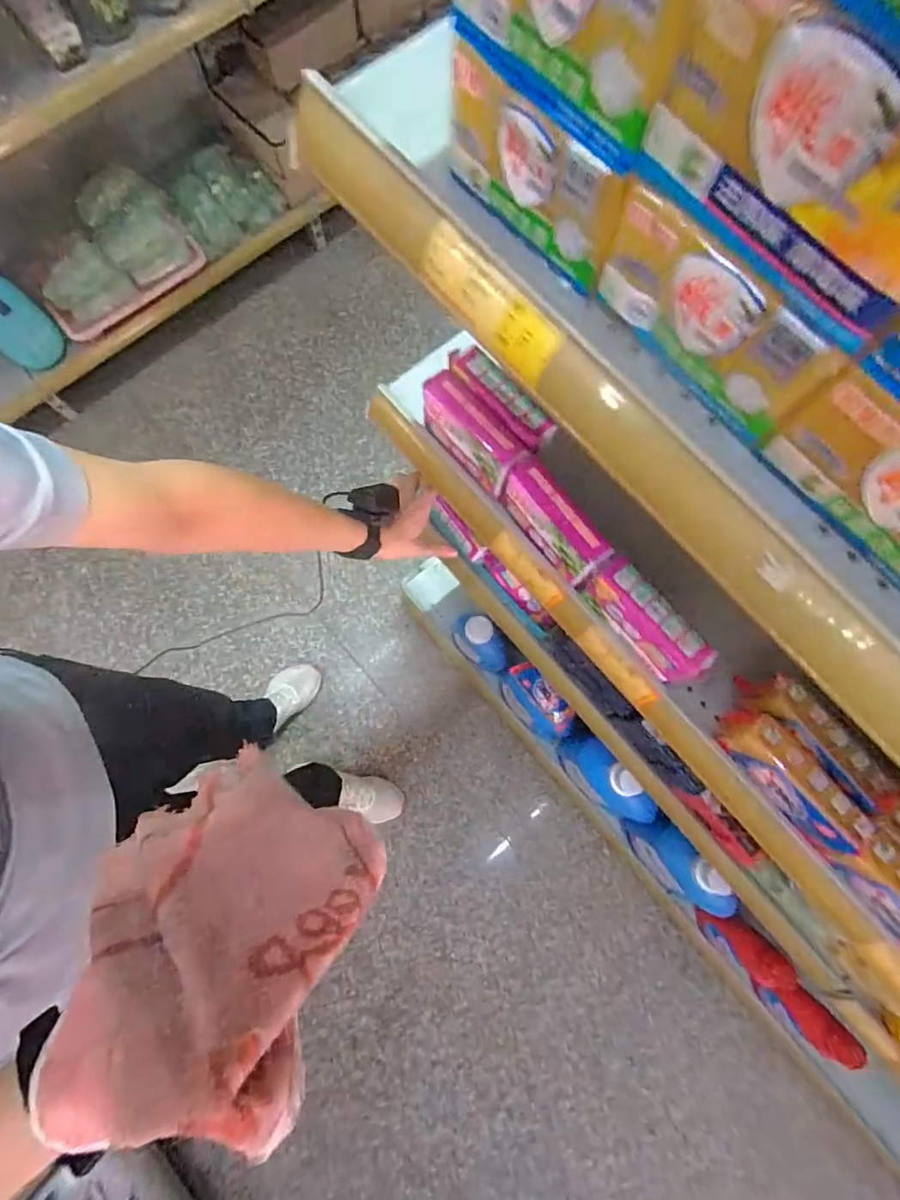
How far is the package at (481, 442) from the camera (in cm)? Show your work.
Edges: (423, 383), (510, 472)
Actual size ≈ 11.9 cm
Apparent size = √((510 - 423)² + (472 - 383)²) = 124 px
Focal length ≈ 530 px
Depth = focal length · actual size / apparent size = 530 · 11.9 / 124 = 50.9 cm
